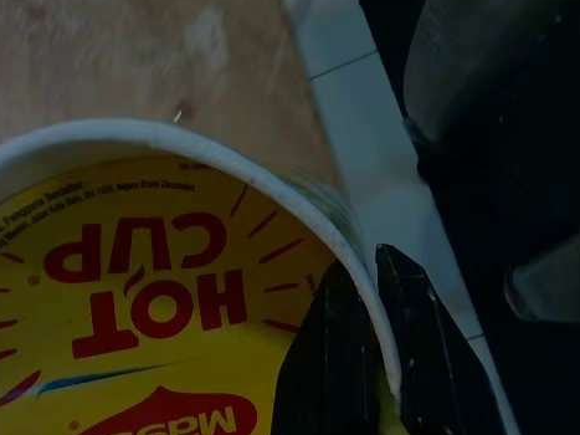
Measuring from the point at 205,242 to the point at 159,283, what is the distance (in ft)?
0.04

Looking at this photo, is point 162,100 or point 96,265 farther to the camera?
point 162,100

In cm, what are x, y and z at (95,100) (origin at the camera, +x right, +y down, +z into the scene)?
(-8.8, -5.3, 23.6)

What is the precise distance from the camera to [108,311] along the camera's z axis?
0.10 metres

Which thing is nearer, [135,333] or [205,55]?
[135,333]

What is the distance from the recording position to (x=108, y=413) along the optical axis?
0.11 meters

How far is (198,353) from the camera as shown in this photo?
0.11 m

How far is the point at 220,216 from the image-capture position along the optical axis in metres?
0.10

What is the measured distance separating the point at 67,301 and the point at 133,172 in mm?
29

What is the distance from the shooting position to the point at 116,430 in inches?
4.15

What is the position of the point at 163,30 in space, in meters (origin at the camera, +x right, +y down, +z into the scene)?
(-0.058, -0.085, 0.234)

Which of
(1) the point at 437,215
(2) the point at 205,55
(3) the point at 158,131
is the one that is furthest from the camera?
(1) the point at 437,215

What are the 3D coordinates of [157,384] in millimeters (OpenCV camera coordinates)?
(-27, 34, 107)

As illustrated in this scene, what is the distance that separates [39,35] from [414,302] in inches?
9.41

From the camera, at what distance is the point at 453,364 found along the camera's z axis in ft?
0.23

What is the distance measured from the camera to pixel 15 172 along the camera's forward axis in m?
0.08

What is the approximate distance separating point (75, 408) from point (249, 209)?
0.170ft

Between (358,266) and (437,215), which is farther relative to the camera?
(437,215)

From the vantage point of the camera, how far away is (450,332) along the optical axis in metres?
0.08

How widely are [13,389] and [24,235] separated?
3.1 centimetres

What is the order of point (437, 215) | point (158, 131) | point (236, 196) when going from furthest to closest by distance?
point (437, 215)
point (236, 196)
point (158, 131)

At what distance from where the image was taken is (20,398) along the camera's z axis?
10.2 centimetres
